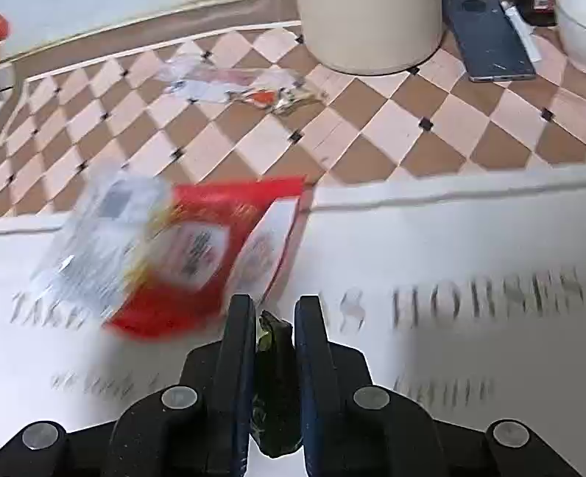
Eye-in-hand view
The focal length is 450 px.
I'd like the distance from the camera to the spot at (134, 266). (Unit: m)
0.372

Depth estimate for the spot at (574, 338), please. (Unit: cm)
26.2

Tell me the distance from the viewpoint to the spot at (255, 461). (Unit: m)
0.269

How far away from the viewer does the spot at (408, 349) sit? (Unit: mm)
289

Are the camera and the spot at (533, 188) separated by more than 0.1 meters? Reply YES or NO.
YES

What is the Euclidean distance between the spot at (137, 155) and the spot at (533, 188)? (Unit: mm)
379

